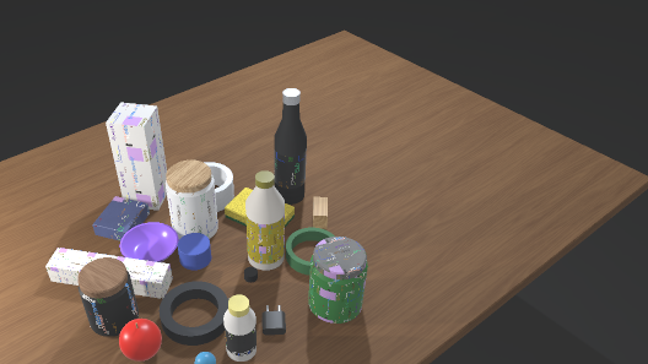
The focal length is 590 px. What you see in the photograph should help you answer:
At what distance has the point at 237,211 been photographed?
1.088 meters

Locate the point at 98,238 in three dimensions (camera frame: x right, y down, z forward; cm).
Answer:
(-41.4, 10.3, 104.7)

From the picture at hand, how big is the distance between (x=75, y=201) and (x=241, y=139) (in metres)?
0.383

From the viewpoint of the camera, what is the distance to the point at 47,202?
111.4 cm

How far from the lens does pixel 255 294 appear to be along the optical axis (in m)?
0.968

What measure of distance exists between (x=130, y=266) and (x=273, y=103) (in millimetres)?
621

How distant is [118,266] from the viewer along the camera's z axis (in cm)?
85.5

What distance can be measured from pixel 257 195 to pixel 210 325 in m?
0.214

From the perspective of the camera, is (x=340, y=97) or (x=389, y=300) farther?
(x=340, y=97)

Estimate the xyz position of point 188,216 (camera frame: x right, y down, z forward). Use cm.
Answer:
(-23.5, 5.9, 100.2)

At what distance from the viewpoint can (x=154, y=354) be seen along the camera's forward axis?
33.11 inches

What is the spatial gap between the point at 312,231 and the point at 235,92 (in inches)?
21.72

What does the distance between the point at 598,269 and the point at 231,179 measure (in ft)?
4.835

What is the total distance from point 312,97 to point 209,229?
0.543 meters

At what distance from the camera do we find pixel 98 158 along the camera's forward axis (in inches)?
48.52

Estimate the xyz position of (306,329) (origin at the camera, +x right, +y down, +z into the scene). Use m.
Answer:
(-0.029, 0.231, 0.920)

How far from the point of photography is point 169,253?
992mm

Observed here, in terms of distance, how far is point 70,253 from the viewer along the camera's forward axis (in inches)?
37.86

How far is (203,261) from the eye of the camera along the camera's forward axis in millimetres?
996
